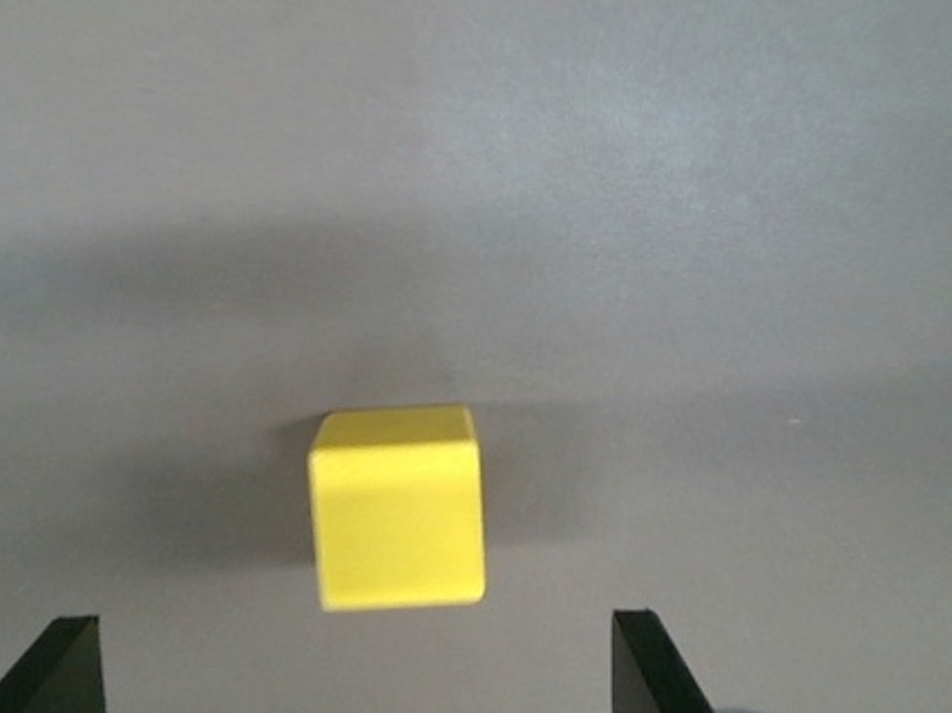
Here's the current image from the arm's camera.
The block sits 0.090 m from the gripper's fingertips.
